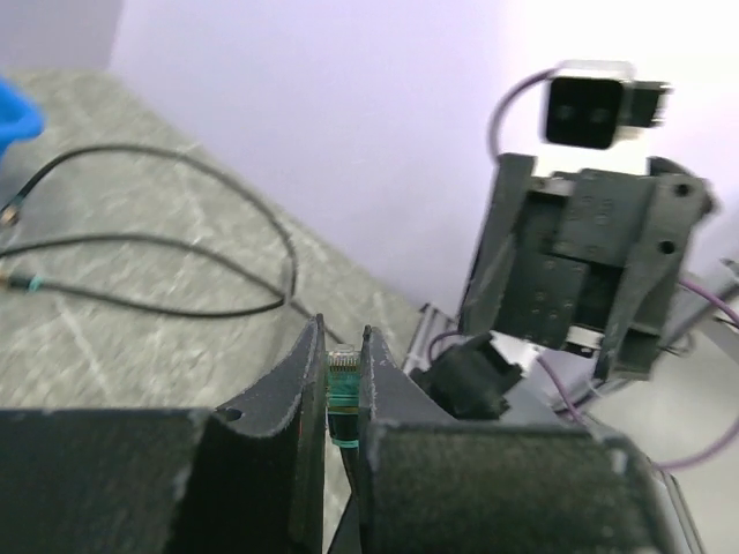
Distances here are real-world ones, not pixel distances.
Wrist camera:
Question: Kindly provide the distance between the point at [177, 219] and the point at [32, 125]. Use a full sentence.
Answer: Taking depth into account, the point at [177, 219] and the point at [32, 125] are 8.9 in apart.

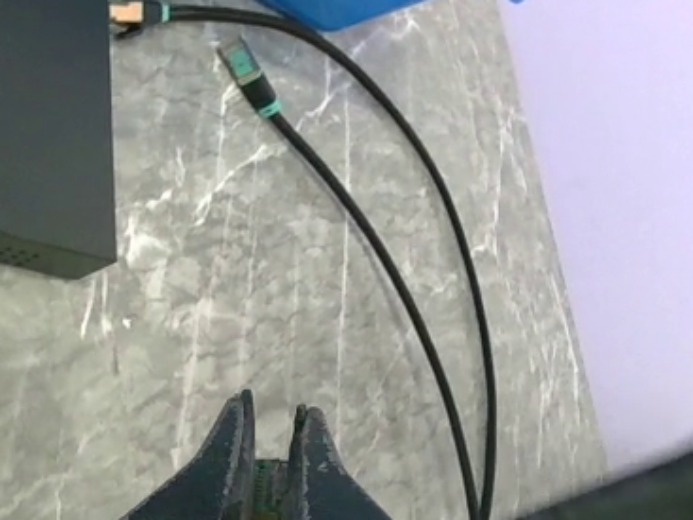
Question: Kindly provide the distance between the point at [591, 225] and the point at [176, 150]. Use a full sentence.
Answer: Taking depth into account, the point at [591, 225] and the point at [176, 150] are 22.4 in apart.

